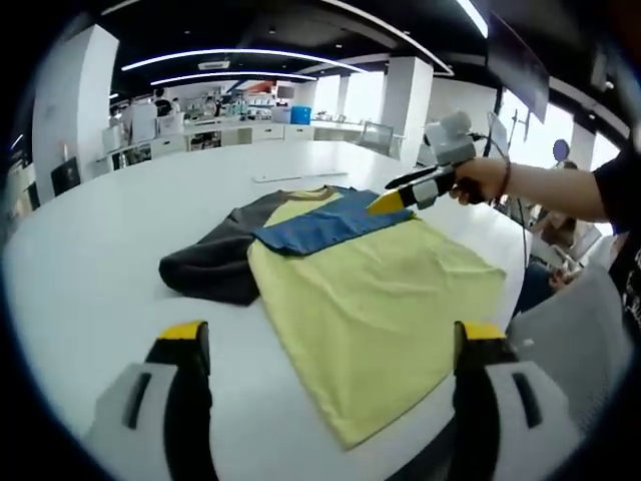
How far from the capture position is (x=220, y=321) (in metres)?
0.189

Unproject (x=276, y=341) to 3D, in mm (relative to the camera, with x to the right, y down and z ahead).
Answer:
(-51, 99, 182)

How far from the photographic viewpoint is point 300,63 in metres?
4.734

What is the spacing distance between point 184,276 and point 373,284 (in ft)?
0.778

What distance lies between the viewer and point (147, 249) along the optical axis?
253 millimetres

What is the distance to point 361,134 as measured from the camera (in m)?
2.865

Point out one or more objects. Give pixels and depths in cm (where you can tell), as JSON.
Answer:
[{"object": "garment", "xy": [372, 301], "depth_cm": 23.8}, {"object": "white table", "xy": [130, 225]}]

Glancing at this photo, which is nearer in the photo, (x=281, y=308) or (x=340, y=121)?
(x=281, y=308)

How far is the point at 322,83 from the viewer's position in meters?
5.501

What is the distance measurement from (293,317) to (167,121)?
95.85 inches

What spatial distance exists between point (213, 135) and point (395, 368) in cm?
520.9

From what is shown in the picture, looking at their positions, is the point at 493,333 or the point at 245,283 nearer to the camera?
the point at 493,333

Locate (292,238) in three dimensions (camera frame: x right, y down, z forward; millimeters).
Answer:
(-55, 2, 314)

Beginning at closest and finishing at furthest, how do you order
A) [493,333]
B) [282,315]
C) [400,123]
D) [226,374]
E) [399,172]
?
1. [493,333]
2. [226,374]
3. [282,315]
4. [399,172]
5. [400,123]

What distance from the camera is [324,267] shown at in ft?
0.918

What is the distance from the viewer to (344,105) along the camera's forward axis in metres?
5.318

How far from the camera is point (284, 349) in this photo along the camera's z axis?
0.579 feet

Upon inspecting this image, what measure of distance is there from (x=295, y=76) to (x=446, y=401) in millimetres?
7464
